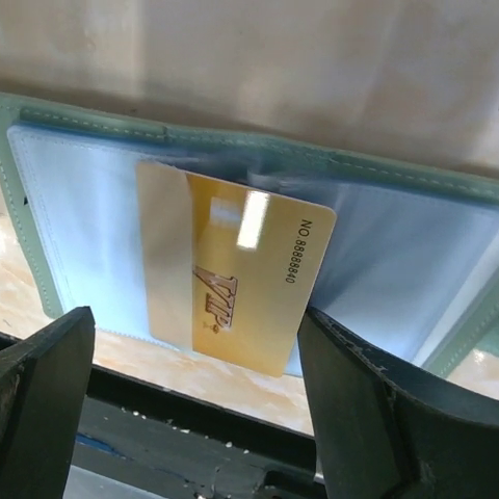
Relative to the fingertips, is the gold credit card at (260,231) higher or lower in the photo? The gold credit card at (260,231) is higher in the photo.
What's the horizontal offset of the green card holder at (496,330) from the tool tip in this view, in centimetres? Just about 9.4 cm to the right.
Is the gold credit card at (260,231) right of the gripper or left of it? Right!
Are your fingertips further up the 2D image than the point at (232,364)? Yes.
